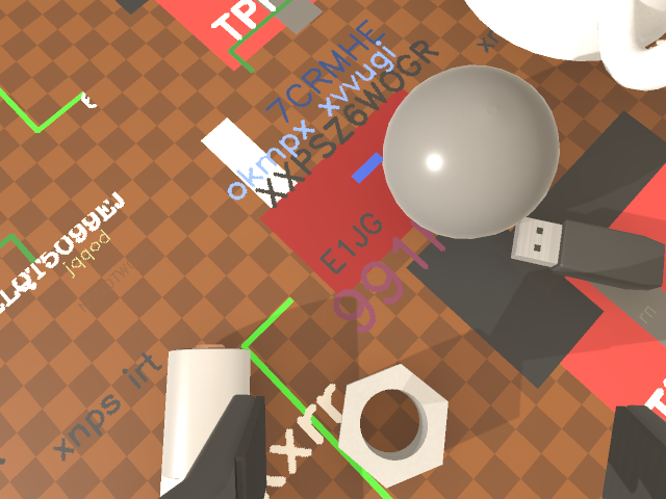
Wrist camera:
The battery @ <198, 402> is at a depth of 11.8 centimetres.
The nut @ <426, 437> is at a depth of 12.2 centimetres.
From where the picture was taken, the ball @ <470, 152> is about 11.0 centimetres away.
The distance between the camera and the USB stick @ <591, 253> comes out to 13.8 centimetres.
